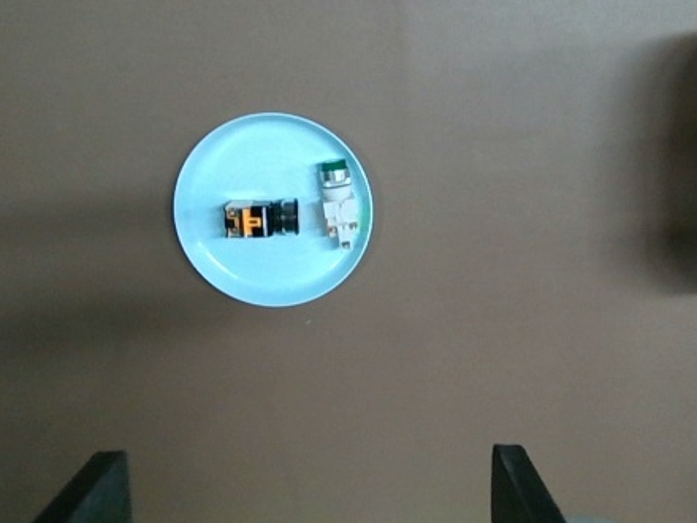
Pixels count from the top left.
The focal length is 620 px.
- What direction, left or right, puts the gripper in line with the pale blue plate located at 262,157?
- left
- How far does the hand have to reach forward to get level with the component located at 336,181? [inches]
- 15.7 inches
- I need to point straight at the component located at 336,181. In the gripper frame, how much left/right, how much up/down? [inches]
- left 0.2 inches; up 2.7 inches
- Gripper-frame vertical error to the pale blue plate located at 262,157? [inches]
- up 3.6 inches
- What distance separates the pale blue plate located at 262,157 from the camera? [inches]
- 22.5 inches
